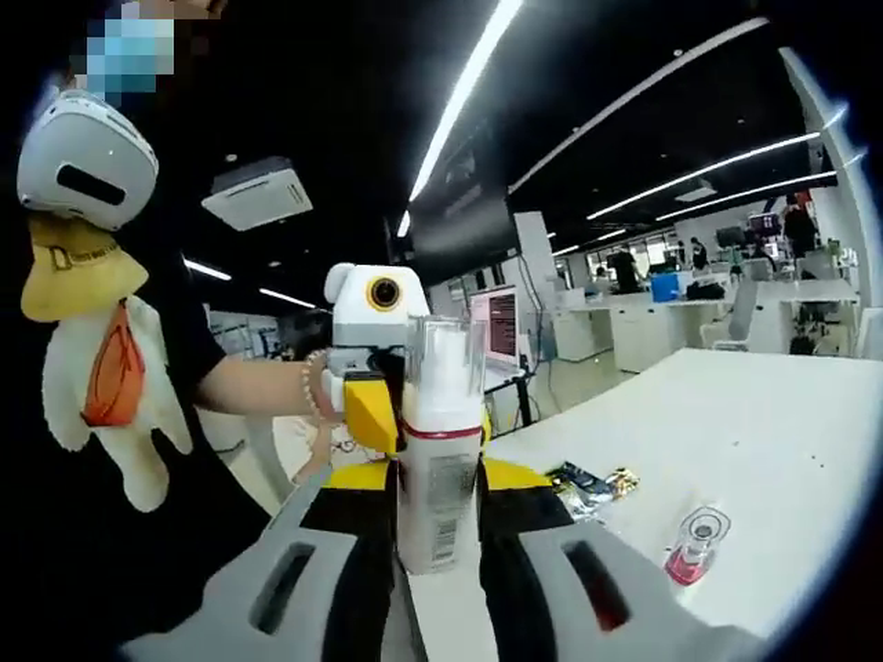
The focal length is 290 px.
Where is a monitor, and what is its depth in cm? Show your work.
Location: (491, 306)
Opposite edges: (492, 289), (496, 361)
Size in the image = sqrt((496 - 492)^2 + (361 - 289)^2) = 72 px
Physical size ≈ 22.4 cm
Depth = focal length * physical size / size in the image = 290 * 22.4 / 72 = 90.2 cm
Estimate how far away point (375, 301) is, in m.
0.218
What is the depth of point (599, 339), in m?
3.581
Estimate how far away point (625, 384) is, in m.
0.793
